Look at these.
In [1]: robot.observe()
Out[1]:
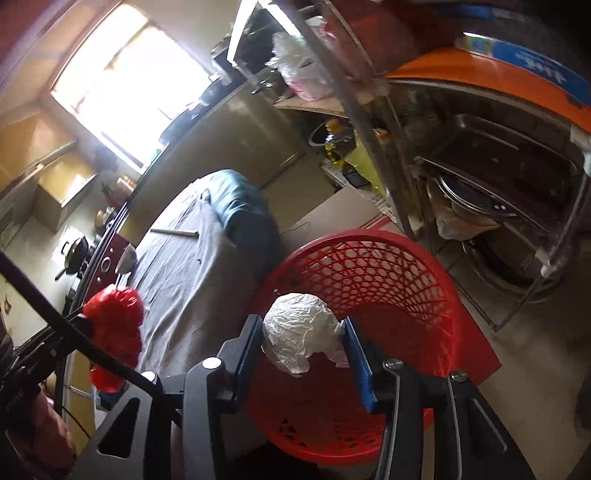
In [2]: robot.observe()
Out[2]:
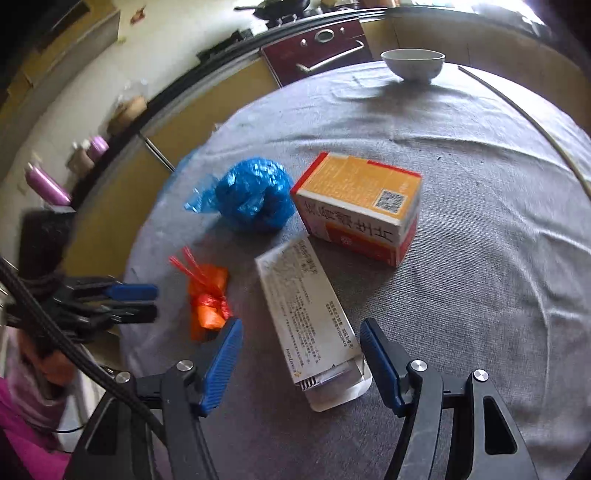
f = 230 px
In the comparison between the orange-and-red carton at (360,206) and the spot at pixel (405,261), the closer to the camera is the orange-and-red carton at (360,206).
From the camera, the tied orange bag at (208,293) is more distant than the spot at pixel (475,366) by 0.084 m.
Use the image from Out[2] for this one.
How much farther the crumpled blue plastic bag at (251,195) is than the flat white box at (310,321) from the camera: 0.034 m.
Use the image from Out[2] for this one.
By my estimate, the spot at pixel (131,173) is 0.424 m from the camera.
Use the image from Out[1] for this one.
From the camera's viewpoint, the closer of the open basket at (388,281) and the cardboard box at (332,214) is the open basket.
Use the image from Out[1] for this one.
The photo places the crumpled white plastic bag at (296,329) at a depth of 0.093 m.
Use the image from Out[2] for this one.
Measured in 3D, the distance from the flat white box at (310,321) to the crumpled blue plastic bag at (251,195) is 0.103 m.
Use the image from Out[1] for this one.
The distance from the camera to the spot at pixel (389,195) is 0.476 m.
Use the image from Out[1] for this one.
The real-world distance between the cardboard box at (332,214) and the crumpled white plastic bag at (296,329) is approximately 0.400 m.
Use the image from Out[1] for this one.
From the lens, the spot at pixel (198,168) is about 1.396 m away.
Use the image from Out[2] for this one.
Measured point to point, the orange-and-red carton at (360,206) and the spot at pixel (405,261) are 0.055 m apart.
